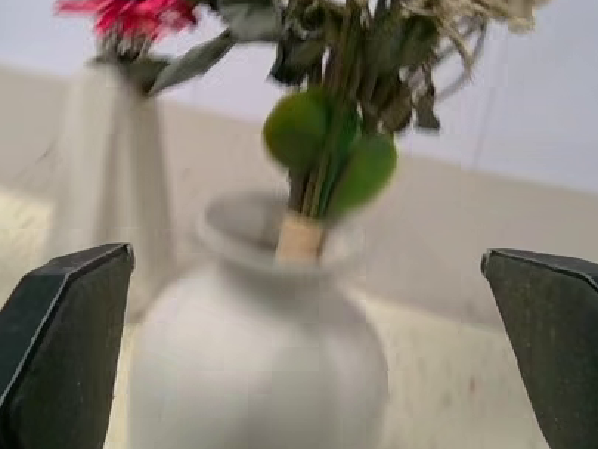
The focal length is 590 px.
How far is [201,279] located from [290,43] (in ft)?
0.221

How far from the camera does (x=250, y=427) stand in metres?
0.148

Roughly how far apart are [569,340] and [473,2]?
0.094m

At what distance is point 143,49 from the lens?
0.960 feet

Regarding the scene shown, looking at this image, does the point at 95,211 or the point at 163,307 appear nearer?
the point at 163,307

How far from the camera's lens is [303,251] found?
173mm

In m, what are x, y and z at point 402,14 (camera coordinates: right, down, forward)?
(0.025, -0.051, 0.141)

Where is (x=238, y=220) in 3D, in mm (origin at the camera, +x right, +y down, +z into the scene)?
(-18, -1, 177)

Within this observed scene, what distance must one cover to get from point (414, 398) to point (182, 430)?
0.648 ft

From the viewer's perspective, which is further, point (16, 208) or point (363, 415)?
point (16, 208)

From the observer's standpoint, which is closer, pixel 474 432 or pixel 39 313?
pixel 39 313

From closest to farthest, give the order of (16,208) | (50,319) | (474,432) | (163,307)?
(50,319)
(163,307)
(474,432)
(16,208)

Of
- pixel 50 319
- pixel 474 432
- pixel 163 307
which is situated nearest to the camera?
pixel 50 319

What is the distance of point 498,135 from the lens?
713mm

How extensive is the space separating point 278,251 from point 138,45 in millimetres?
165

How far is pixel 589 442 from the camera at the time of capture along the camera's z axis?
79mm

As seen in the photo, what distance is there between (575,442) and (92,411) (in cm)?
6.6

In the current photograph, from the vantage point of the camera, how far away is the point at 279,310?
15.1 centimetres

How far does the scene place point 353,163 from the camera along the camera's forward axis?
164 millimetres

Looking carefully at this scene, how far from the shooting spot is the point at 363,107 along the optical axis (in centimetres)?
15.6

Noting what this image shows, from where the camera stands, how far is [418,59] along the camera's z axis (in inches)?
5.93

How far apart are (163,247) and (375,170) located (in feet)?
0.658

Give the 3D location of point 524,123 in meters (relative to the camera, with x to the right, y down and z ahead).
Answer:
(0.267, -0.120, 0.700)
